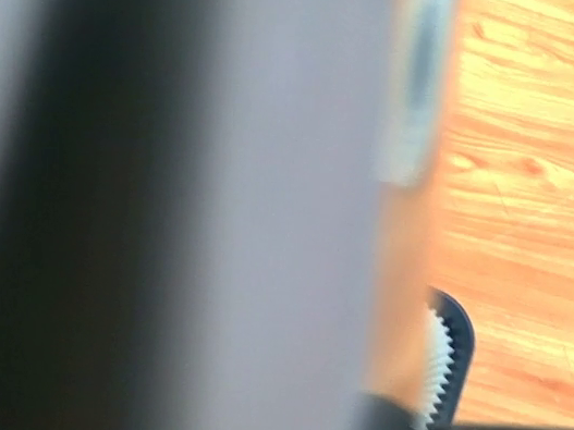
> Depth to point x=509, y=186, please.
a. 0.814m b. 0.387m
b. 0.387m
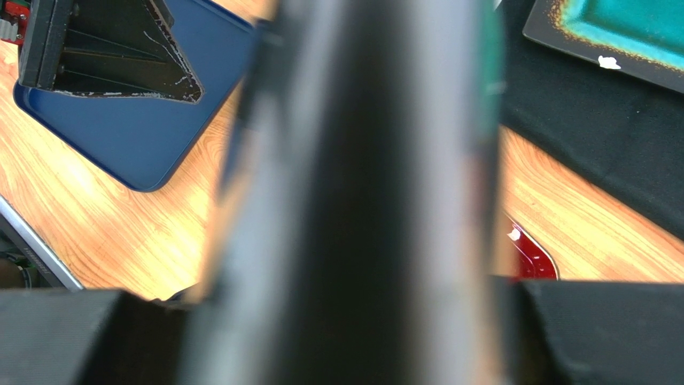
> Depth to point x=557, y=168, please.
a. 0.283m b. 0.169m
a. 0.283m
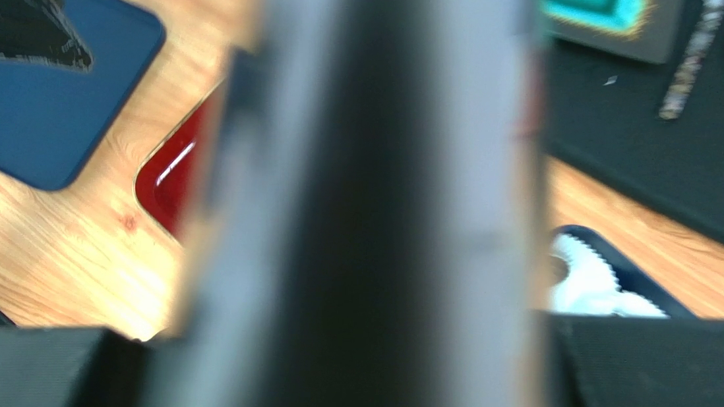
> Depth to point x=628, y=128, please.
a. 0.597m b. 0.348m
b. 0.348m
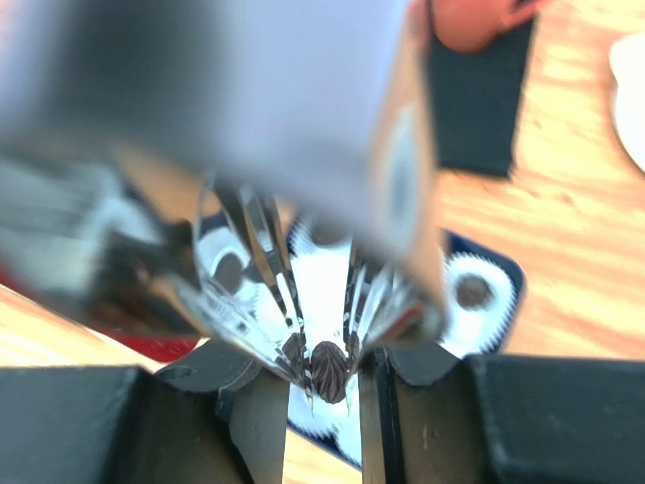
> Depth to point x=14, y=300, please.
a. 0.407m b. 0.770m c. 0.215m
a. 0.407m
